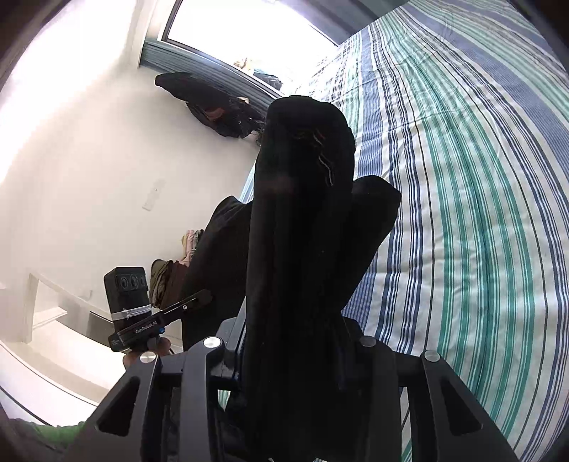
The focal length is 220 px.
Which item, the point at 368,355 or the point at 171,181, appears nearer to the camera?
the point at 368,355

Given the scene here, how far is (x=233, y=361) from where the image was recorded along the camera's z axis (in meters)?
0.07

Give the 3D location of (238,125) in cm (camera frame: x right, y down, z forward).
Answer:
(-55.3, -134.6, 216.8)

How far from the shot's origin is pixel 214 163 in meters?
2.20

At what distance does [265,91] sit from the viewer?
2.23 meters

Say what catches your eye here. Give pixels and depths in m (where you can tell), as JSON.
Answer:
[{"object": "pants", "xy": [302, 220]}, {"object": "dark garment", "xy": [206, 103], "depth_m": 1.881}]

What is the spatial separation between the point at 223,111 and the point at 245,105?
0.27 m

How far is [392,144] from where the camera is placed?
0.31 m

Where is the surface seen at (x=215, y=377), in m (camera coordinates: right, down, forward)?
(-0.025, 0.046, 0.063)

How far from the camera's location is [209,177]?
214.9 cm

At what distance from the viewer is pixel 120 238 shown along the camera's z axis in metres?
1.54

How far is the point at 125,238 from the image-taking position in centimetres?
156.4

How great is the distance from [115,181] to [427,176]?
230.1 centimetres

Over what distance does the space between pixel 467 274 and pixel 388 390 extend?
174 mm

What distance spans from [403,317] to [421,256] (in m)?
0.07

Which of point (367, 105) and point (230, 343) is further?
point (367, 105)

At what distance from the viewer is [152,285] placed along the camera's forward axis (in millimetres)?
1509

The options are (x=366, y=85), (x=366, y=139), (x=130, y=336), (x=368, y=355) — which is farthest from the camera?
(x=366, y=85)
